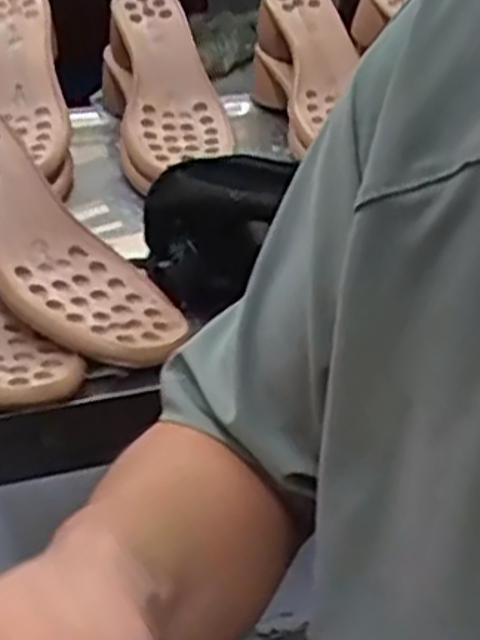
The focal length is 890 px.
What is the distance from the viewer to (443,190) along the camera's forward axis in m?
0.291

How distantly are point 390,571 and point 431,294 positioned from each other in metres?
0.106

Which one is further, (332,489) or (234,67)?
(234,67)

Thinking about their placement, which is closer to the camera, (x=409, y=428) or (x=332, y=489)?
(x=409, y=428)

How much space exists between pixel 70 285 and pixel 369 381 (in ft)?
0.952

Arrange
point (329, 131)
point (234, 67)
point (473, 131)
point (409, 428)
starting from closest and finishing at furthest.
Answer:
point (473, 131)
point (409, 428)
point (329, 131)
point (234, 67)

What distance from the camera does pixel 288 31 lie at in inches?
34.65

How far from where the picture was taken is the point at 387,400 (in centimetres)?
31.8

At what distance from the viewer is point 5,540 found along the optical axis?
1.833ft

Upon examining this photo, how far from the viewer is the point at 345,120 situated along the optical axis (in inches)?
13.20

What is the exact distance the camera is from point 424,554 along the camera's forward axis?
1.017 ft

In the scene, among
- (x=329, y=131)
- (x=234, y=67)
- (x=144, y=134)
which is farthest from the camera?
(x=234, y=67)

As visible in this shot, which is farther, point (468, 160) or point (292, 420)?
point (292, 420)

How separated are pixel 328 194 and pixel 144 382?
0.731 ft

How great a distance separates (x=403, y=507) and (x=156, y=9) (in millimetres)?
669

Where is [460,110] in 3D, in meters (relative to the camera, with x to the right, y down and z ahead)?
(0.069, -0.066, 0.289)

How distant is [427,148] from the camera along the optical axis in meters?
0.294

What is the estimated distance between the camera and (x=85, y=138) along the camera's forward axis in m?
0.834

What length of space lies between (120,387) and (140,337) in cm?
3.4

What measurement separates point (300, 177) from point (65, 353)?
219 millimetres

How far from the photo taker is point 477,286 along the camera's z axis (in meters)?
0.284

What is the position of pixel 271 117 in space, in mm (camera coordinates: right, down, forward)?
(33, -209, 952)

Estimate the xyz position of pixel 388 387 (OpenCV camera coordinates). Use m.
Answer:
(0.053, 0.024, 0.317)
